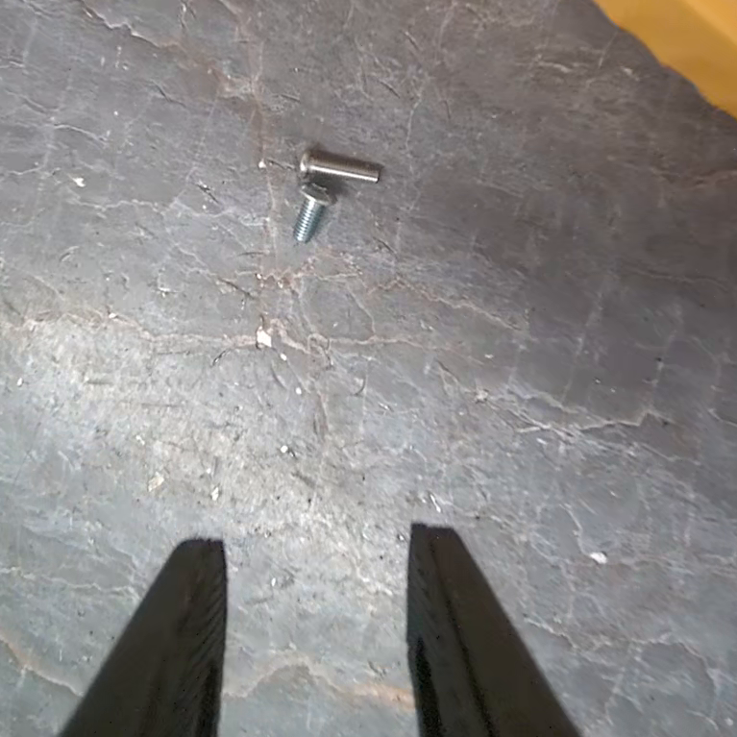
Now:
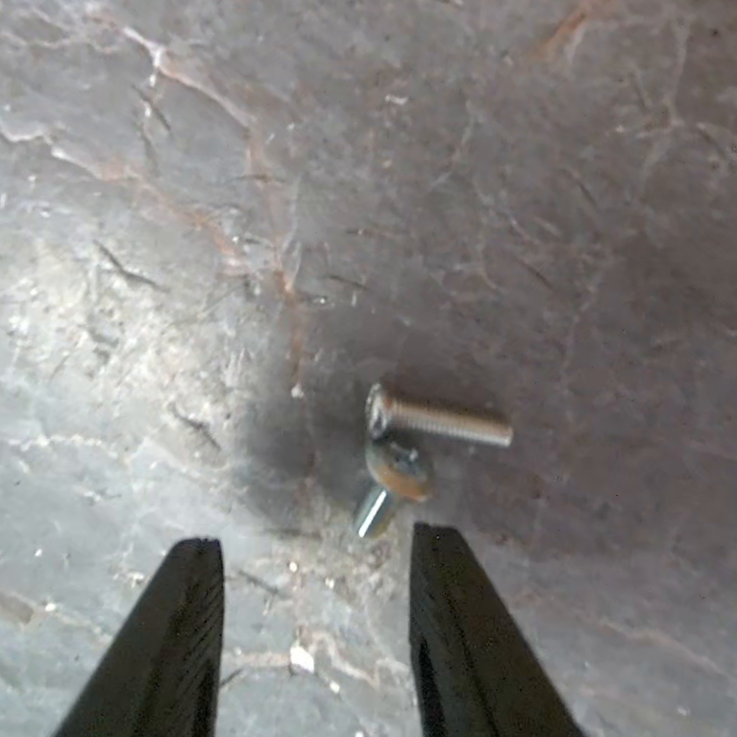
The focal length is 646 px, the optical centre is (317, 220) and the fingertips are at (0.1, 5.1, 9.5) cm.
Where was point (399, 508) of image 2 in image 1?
[318, 225]
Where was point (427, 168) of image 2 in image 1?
[330, 33]
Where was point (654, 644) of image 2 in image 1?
[468, 311]
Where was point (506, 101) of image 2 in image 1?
out of view
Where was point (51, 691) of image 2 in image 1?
[108, 375]
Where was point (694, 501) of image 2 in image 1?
[482, 217]
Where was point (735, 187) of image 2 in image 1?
[487, 36]
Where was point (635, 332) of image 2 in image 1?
[443, 118]
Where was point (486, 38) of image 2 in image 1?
out of view
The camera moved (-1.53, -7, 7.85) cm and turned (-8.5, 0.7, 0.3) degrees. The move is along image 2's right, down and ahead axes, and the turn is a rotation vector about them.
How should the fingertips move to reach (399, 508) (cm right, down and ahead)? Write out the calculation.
In image 1: (318, 225)
Lens distortion: small
With the camera's turn undone = (318, 225) rotated by (8.5, -0.7, -0.3) degrees = (310, 129)
Shift in y = 129 - 508 = -379 px
Pixels from centre = 129 - 220 = -91 px
Depth = (focal length × move down - pixels from centre × move ahead) / shift = (646 × (-7) - (-91) × 7.85) / (-379) = (-4522 - (-714.35)) / (-379) = -3807.65 / (-379) = 10.0 cm
Right of the camera ≈ 1.3 cm
Down from the camera ≈ 4.2 cm
From the fingertips = (right, down, depth) - fingertips = (1.3, 4.2, 10.0) - (0.1, 5.1, 9.5) = (1.2, -0.9, 0.5) cm
Between the fingers? maybe
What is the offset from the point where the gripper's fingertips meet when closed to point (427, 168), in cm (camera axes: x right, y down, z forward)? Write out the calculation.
In image 1: (330, 33)
Lens distortion: small, but non-square pixels can throw off triangulation
Estimated depth ≈ 9.8 cm
Right of the camera = (x - centre x) × depth / focal length = (427 - 317) × 9.8 / 646 = 1.7 cm
Down from the camera = (y - centre y) × depth / focal length = (168 - 220) × 9.8 / 646 = -0.8 cm
From the fingertips = (right, down, depth) - fingertips = (1.7, -0.8, 9.8) - (0.1, 5.1, 9.5) = (1.6, -5.9, 0.3) cm
Between the fingers? no
